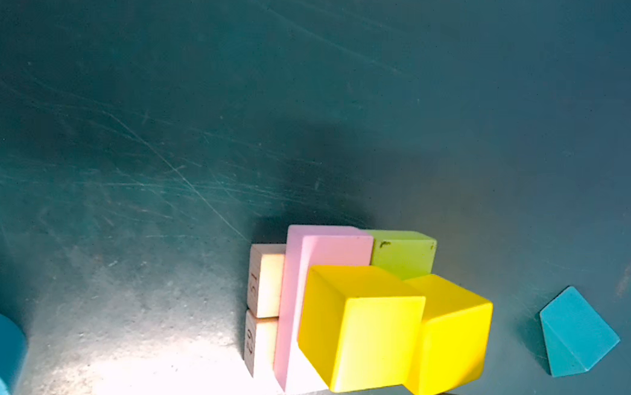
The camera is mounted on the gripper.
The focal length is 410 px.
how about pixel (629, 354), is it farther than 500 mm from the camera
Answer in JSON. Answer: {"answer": false}
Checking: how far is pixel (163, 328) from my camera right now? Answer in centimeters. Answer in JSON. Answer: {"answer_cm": 15.1}
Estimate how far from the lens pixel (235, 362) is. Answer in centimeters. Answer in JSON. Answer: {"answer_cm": 16.7}
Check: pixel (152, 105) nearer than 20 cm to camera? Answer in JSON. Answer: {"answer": true}
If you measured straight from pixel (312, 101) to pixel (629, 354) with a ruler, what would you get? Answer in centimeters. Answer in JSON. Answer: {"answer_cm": 32.0}
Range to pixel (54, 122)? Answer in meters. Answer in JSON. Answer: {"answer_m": 0.127}
